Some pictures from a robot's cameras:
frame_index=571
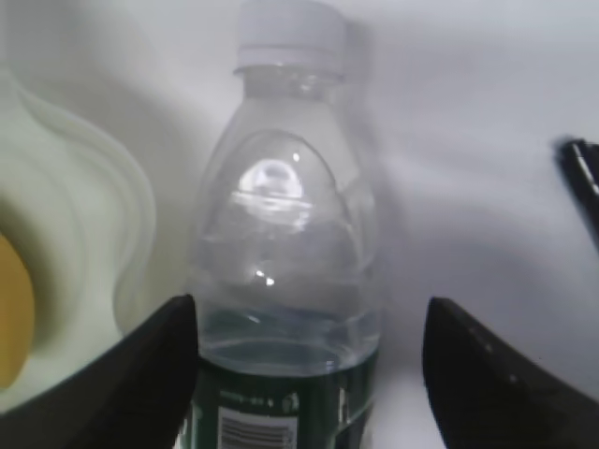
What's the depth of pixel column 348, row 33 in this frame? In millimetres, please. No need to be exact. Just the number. 156
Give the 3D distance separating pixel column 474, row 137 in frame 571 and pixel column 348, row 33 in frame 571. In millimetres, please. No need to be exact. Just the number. 55
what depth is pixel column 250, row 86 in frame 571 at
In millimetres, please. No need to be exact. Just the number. 164
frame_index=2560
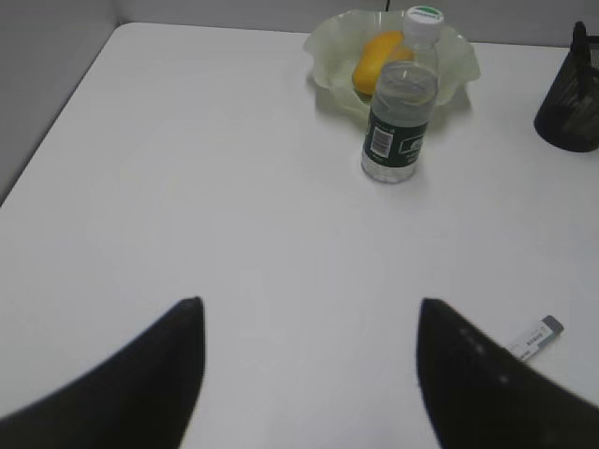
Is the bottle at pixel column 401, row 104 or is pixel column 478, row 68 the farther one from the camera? pixel column 478, row 68
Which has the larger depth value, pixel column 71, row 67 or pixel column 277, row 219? pixel column 71, row 67
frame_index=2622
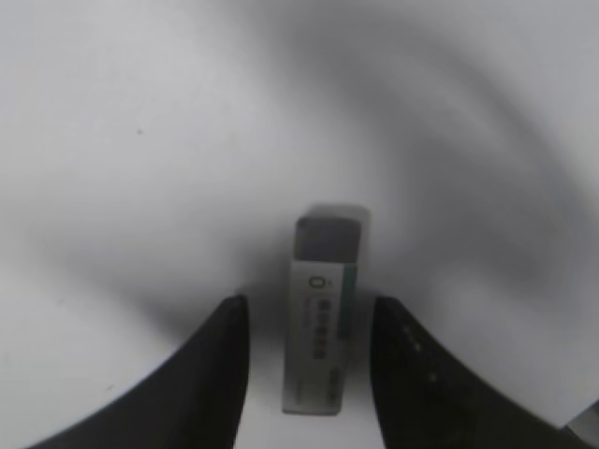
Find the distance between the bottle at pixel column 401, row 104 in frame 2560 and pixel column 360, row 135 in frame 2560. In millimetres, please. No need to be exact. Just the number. 125
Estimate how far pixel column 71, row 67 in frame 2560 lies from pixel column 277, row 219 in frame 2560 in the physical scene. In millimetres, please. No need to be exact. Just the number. 334
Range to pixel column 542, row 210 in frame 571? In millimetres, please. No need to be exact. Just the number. 151
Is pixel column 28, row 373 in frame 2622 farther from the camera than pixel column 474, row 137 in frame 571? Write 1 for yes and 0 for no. 0
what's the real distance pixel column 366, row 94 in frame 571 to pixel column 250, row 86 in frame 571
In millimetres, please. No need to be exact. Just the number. 41
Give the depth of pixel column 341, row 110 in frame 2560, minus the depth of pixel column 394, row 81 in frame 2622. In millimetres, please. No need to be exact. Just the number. 468
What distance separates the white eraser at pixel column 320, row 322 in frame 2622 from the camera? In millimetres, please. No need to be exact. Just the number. 113
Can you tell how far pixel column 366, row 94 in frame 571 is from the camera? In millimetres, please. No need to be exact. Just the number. 157
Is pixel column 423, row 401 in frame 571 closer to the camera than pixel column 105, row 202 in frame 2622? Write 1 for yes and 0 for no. 0
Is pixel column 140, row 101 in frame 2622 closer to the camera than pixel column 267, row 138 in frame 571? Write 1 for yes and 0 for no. 1
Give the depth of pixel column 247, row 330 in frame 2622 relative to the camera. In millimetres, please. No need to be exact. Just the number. 112
